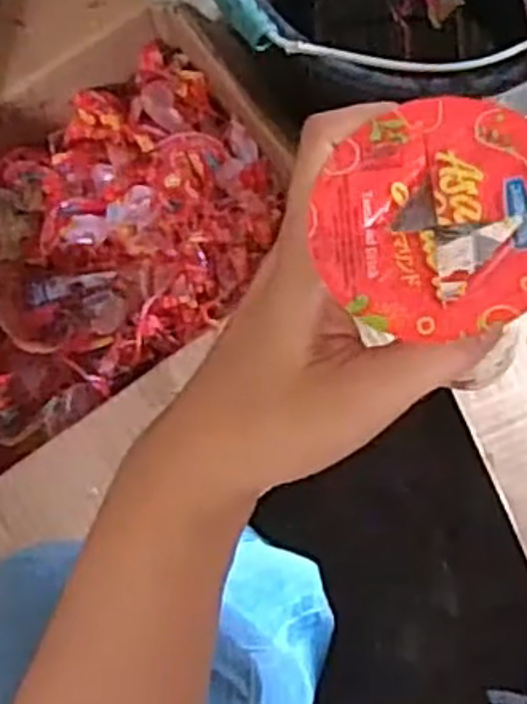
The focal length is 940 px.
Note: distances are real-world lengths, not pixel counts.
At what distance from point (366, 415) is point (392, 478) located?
51.3 cm

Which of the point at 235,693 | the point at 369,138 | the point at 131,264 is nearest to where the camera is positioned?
the point at 369,138

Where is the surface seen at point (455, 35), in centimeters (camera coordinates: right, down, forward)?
(16.5, -27.1, 78.5)

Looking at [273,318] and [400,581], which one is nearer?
[273,318]

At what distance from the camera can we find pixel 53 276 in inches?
29.62

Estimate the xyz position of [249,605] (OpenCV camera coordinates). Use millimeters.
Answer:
(-8, 157, 601)

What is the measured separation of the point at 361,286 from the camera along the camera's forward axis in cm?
25.3

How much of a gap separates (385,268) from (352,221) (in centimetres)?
1.8

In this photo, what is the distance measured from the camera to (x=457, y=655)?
0.766 meters

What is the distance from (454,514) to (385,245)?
553 millimetres

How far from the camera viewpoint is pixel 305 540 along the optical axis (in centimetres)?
76.6

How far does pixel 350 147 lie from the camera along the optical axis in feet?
0.877

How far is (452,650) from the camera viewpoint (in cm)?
76.7

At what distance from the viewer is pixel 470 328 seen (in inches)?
9.58

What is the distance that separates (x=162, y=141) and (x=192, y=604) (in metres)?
0.516

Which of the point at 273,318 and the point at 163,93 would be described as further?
the point at 163,93

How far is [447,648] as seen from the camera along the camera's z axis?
76.7 cm

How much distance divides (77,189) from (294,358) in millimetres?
539

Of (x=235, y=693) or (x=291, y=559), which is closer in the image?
(x=235, y=693)

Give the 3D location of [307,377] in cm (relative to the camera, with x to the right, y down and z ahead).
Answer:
(1.3, 0.7, 27.0)

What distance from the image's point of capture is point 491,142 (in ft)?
0.846

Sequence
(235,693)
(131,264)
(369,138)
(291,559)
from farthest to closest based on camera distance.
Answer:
(131,264)
(291,559)
(235,693)
(369,138)

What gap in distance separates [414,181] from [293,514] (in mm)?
532
